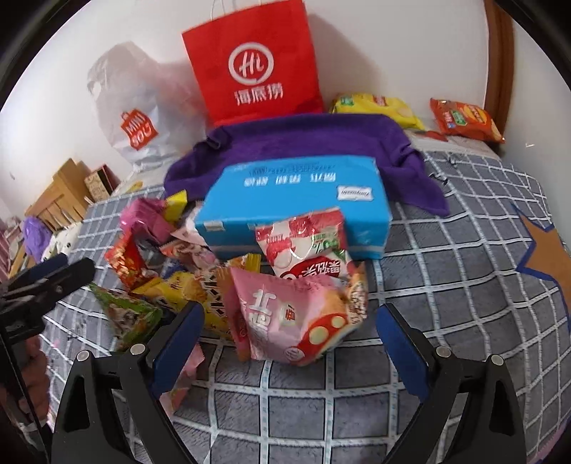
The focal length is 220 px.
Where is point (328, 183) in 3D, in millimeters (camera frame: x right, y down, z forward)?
(30, -46, 165)

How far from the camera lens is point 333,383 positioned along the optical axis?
0.118 m

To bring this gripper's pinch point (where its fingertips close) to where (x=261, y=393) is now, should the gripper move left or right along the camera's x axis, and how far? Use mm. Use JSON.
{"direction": "left", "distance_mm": 20}

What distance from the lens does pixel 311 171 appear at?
0.178 m

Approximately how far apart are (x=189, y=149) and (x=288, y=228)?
398 mm

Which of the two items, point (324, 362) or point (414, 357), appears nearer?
point (414, 357)

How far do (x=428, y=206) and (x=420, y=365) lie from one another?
0.649ft

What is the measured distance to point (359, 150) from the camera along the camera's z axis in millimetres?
294

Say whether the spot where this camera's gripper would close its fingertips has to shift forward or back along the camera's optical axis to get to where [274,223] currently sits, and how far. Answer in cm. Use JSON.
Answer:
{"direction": "forward", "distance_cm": 2.9}

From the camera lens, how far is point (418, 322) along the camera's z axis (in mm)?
139

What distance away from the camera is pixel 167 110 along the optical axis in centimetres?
33.1

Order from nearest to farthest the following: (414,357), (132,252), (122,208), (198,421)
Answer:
1. (414,357)
2. (198,421)
3. (132,252)
4. (122,208)

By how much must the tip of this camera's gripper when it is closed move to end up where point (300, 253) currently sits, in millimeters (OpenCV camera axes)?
(6, -29, 16)

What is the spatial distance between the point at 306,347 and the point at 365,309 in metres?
0.039

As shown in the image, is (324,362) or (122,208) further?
(122,208)

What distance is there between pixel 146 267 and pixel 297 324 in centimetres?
18.6

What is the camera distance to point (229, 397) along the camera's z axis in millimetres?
121

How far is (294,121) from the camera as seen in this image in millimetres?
361

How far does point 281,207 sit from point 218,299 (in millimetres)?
79

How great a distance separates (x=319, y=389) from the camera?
0.117 metres

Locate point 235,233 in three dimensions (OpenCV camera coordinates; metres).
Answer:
(-0.044, -0.008, 0.173)

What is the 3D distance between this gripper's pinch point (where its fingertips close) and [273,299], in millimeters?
25

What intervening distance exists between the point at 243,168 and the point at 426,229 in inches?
7.56

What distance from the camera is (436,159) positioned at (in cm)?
25.8

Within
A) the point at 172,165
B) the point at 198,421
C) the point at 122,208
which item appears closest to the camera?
the point at 198,421

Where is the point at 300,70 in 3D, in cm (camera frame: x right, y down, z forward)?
(1.7, -29.5, 29.2)

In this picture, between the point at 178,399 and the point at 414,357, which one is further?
the point at 178,399
